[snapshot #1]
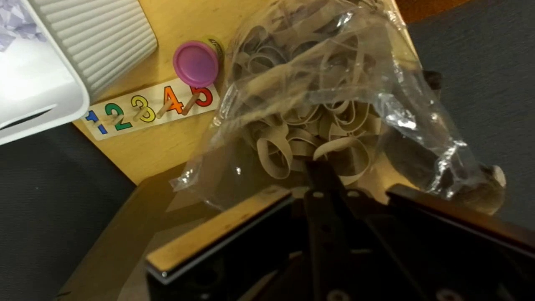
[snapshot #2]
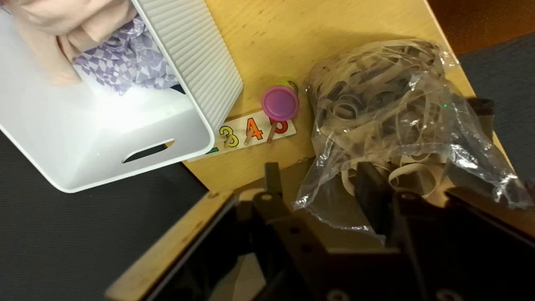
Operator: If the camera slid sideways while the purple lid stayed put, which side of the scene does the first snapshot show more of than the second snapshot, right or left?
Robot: right
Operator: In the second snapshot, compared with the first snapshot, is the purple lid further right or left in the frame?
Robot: right
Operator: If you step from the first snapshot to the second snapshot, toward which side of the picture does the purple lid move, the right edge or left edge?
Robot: right edge
